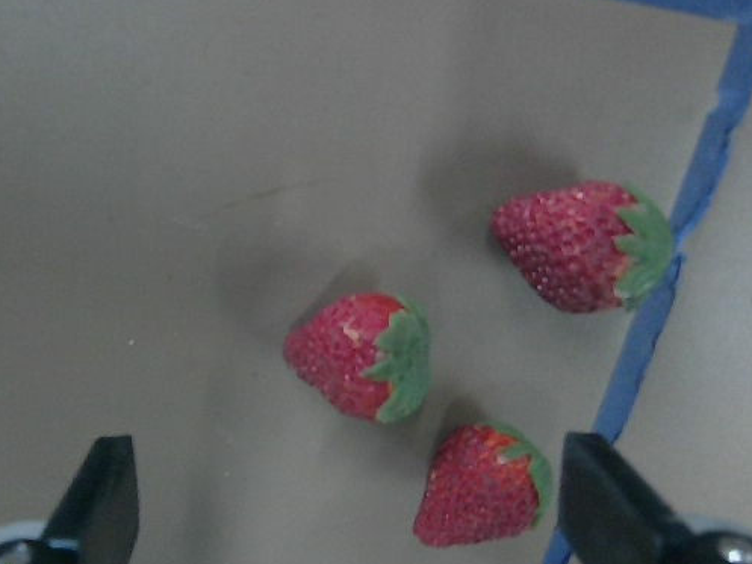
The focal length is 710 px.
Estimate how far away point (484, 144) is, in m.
0.17
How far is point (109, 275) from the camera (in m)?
0.18
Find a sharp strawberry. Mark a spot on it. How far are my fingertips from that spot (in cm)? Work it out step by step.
Where the fingertips would meet: pixel (345, 453), depth ≈ 15.9 cm
Sharp strawberry: pixel (489, 480), depth ≈ 17.9 cm
Ahead = object depth − fingertip depth = 17.9 − 15.9 = 2.0 cm
Right of the fingertips ≈ 3.8 cm
Down from the fingertips ≈ 1.2 cm
Total distance = √(ahead² + right² + down²) = √(2.0² + 3.8² + 1.2²) = 4.5 cm
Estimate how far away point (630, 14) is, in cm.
16.4
